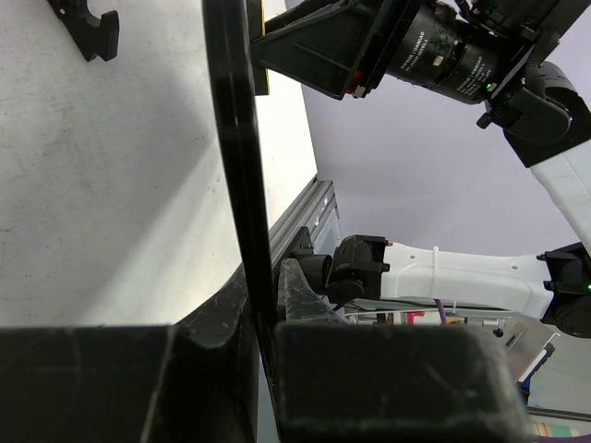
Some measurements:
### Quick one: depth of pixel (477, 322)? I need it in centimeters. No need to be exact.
It's roughly 79 cm from the lens.

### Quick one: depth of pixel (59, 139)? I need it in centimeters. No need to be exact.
It's roughly 23 cm from the lens.

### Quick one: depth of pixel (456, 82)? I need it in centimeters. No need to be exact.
It's roughly 30 cm from the lens.

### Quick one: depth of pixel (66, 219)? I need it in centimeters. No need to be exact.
It's roughly 23 cm from the lens.

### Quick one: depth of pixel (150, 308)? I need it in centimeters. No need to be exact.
It's roughly 30 cm from the lens.

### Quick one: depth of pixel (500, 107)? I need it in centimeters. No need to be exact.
It's roughly 29 cm from the lens.

